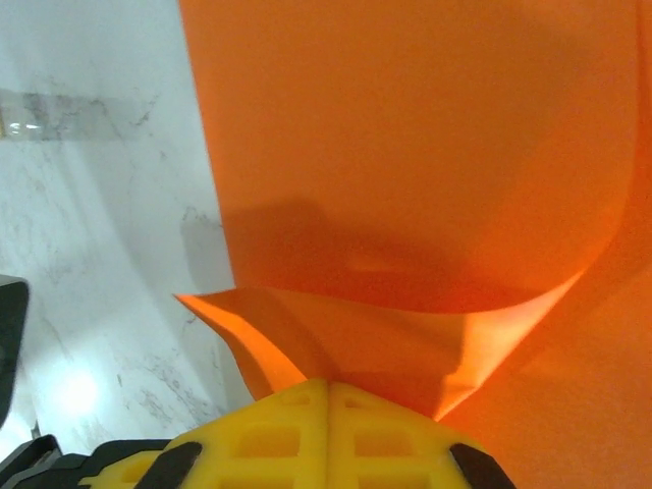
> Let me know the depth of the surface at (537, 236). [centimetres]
Close to 6.0 cm.
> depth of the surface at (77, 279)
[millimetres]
Roughly 243 mm.
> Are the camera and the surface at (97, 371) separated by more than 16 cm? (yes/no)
yes
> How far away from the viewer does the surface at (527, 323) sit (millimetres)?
It's roughly 65 mm from the lens.
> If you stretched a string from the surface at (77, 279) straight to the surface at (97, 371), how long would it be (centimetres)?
Roughly 6.3 cm.
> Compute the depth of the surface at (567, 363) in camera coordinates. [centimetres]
Roughly 6.1 cm.
